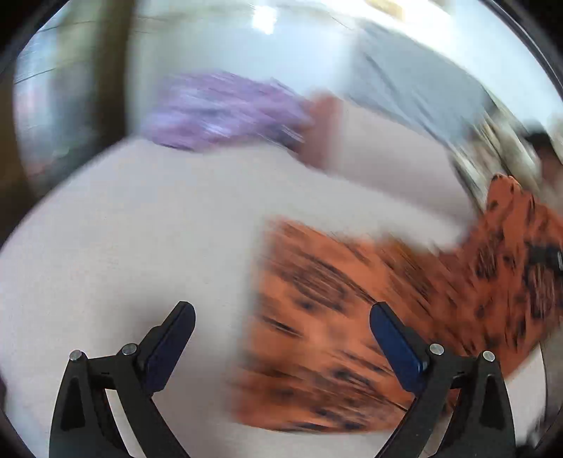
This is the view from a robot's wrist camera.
Between the purple flowered garment near column 225, row 109 and the orange cloth near column 334, row 317, the one that comes first in depth is the orange cloth.
Of the pair the spot at pixel column 442, row 166 and the spot at pixel column 124, row 302, the one farther out is the spot at pixel column 442, row 166.
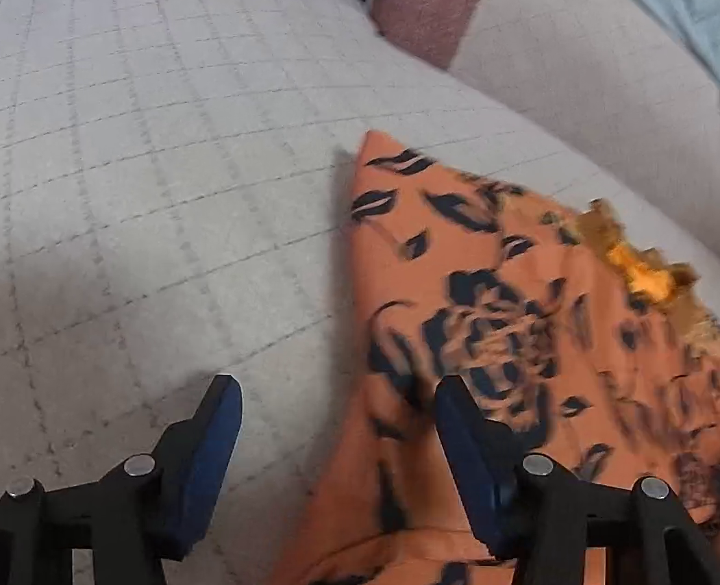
Between the spot at pixel column 339, row 410 and the spot at pixel column 603, row 38, the one that comes first in depth is the spot at pixel column 339, row 410.
Of the pair the spot at pixel column 196, row 281 and the spot at pixel column 499, row 114, the one farther out is the spot at pixel column 499, row 114.
